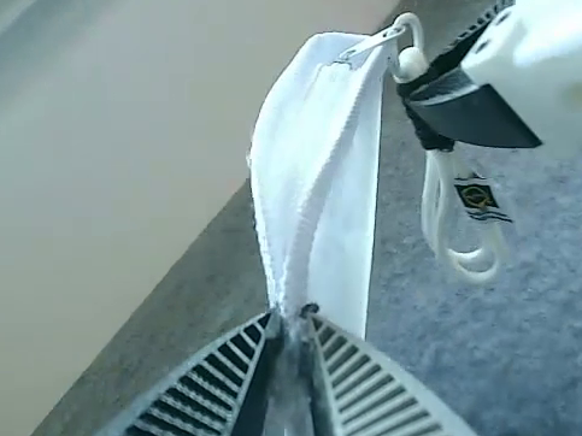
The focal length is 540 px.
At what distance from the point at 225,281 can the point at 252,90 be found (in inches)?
7.82

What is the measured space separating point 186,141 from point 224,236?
0.10 meters

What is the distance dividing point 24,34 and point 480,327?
0.39 m

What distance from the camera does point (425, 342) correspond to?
0.32 metres

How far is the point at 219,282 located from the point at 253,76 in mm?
213

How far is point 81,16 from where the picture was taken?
449 millimetres

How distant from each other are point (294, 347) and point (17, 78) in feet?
1.29

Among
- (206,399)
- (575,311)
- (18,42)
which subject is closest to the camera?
(206,399)

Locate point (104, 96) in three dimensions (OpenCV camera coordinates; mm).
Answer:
(-158, -102, 469)

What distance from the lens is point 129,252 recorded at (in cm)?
50.3

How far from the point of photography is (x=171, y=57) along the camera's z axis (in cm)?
49.8

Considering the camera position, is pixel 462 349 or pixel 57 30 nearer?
pixel 462 349

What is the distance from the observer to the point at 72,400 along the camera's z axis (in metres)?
0.49

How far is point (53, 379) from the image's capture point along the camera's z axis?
19.02 inches

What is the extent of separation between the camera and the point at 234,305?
456 millimetres

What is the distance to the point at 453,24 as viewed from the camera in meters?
0.57

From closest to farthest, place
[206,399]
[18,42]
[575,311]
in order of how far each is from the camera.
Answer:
[206,399] < [575,311] < [18,42]

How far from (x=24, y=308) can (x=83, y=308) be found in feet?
0.16

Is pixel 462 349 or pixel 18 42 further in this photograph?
pixel 18 42

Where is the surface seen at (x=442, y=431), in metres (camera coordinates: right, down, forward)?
(0.025, 0.035, 0.087)

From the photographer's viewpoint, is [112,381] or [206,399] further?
[112,381]

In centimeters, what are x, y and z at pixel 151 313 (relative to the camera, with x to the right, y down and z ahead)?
(-13.2, 9.1, 51.7)

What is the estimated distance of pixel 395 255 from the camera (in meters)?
0.39
